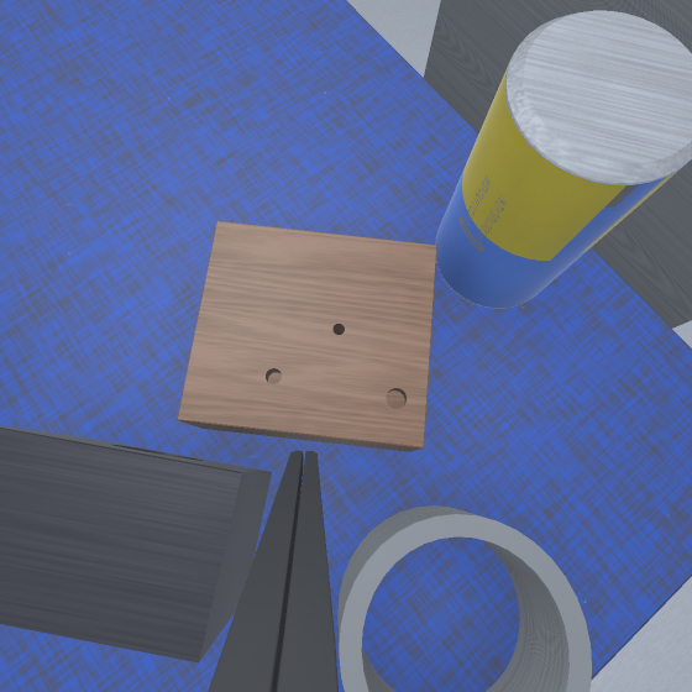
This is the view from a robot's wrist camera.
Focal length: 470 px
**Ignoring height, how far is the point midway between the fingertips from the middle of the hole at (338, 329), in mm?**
59

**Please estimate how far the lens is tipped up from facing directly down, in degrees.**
15

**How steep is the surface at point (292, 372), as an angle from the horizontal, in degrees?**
0

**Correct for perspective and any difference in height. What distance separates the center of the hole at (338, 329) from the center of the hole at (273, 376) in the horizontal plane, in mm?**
35

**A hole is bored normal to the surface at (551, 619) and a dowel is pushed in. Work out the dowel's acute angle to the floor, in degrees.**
0

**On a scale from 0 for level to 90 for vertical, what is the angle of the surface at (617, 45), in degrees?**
0

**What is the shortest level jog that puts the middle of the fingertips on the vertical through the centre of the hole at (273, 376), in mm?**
40

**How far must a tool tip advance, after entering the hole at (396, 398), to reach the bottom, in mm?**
7

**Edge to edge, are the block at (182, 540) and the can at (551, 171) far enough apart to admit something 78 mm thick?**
Yes.

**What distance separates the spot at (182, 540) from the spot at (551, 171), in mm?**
166

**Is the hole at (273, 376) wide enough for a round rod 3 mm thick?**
Yes.

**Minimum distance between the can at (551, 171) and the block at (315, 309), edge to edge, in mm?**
9

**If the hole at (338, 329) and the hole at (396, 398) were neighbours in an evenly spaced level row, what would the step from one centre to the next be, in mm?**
40

